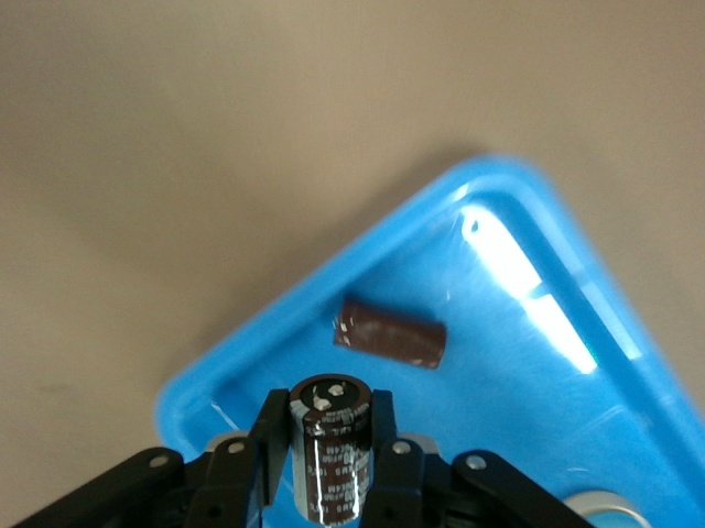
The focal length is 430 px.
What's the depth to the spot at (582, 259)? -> approx. 22.2 centimetres
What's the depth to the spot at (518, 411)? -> approx. 27.7 centimetres
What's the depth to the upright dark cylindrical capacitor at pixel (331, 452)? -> approx. 13.5 centimetres
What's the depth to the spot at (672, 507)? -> approx. 29.3 centimetres
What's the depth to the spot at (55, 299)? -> approx. 26.8 centimetres
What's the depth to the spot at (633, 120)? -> approx. 23.4 centimetres
